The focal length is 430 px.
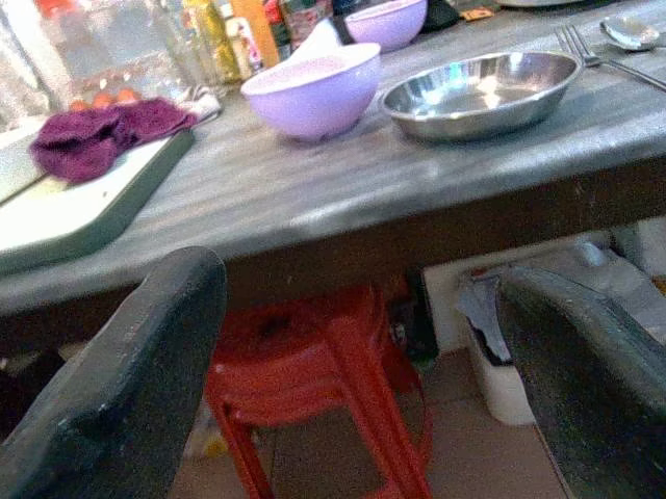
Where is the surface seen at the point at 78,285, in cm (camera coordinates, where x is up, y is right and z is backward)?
(-3.0, -20.3, -32.9)

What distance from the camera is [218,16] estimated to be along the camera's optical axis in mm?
791

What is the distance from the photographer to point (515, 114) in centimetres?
29.5

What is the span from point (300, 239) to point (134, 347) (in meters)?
0.245

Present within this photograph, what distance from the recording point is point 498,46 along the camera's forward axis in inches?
21.30

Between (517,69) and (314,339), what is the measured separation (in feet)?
1.312

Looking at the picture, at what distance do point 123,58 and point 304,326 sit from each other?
0.677 m

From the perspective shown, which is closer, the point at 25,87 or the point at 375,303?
the point at 375,303

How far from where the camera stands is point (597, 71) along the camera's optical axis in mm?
374

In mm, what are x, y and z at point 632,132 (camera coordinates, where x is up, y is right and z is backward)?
(75, 194, -276)

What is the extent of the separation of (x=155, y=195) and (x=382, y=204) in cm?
25.6

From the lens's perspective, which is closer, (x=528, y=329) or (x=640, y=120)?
(x=528, y=329)

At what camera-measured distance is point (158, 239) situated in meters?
0.342

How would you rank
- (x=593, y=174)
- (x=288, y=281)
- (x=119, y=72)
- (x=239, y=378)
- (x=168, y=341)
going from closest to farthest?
(x=168, y=341) < (x=593, y=174) < (x=288, y=281) < (x=239, y=378) < (x=119, y=72)

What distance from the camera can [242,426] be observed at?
0.669 m

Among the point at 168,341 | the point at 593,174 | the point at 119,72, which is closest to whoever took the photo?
the point at 168,341

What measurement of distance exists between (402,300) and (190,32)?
0.703m

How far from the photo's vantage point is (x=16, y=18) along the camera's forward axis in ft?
2.735

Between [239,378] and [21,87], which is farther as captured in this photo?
[21,87]

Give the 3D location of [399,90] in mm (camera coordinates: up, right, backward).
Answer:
(146, 58, -392)

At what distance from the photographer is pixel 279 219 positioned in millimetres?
311

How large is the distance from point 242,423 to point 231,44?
2.226ft

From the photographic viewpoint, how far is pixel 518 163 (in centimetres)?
28.3
